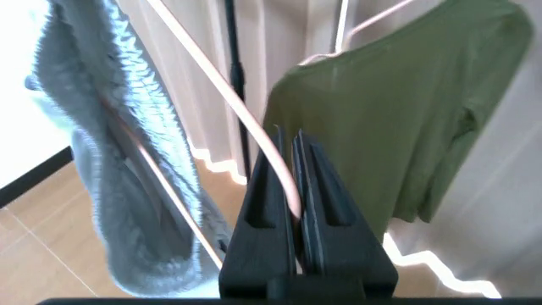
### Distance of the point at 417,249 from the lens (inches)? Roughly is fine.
~40 inches

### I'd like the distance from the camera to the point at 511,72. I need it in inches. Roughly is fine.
~16 inches

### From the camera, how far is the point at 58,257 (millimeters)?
~1150 millimeters

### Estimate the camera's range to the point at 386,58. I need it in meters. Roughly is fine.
~0.36 meters

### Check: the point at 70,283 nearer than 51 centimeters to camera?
Nope

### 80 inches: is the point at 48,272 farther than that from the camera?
Nope

